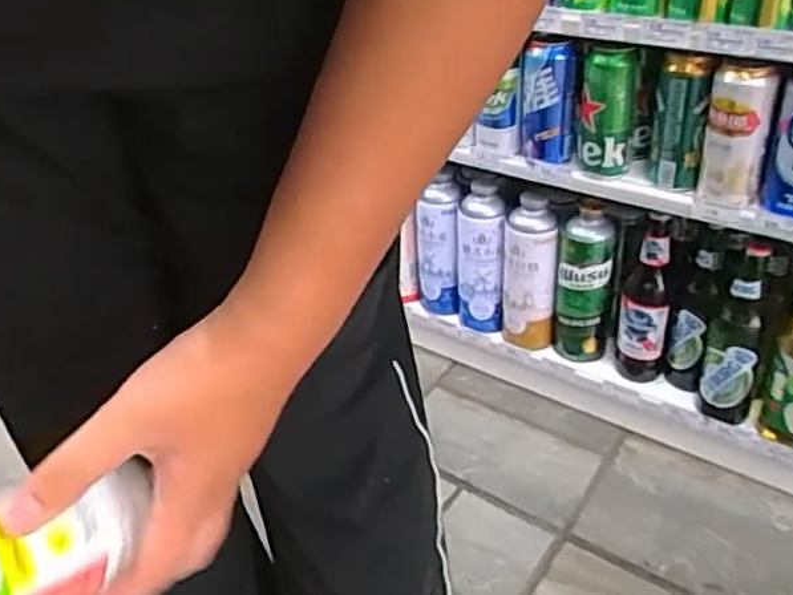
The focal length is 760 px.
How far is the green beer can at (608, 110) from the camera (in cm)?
93.1
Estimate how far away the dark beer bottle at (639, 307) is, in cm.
104.3
